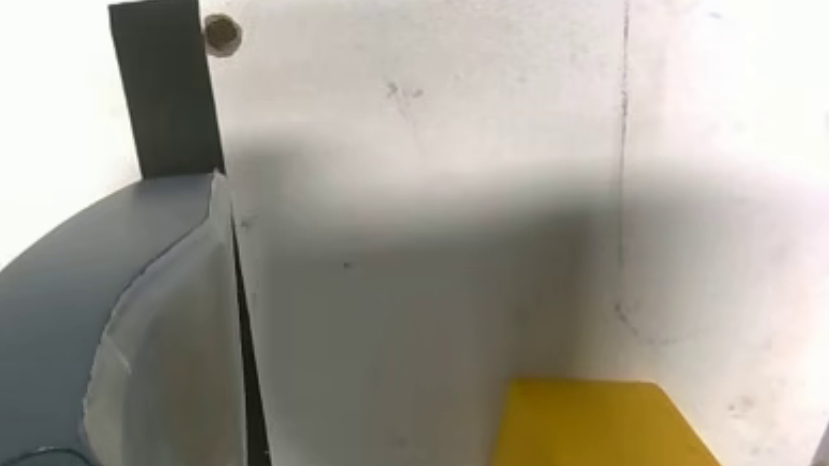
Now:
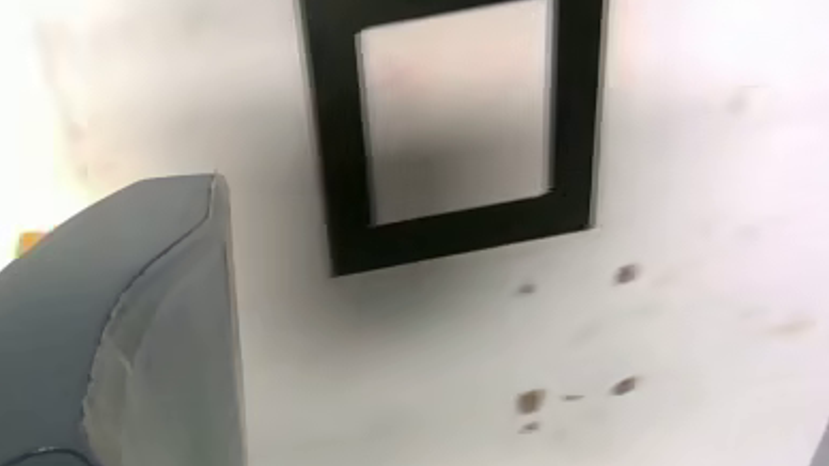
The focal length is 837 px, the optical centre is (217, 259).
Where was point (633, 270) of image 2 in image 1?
out of view
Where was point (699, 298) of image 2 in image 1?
out of view
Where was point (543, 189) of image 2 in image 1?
out of view
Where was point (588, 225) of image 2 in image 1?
out of view
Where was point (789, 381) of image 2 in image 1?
out of view
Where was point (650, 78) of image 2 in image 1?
out of view
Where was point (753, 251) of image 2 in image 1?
out of view
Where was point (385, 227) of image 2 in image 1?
out of view
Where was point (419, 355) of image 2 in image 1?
out of view
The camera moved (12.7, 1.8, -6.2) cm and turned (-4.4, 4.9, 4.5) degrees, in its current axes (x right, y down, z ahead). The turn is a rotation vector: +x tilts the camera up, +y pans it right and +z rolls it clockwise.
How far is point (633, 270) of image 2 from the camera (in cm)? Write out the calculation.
Same point in image 1: out of view, so can't triangulate
Estimated depth ≈ 31.3 cm
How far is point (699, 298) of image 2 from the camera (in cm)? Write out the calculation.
Same point in image 1: out of view, so can't triangulate
Estimated depth ≈ 32.2 cm
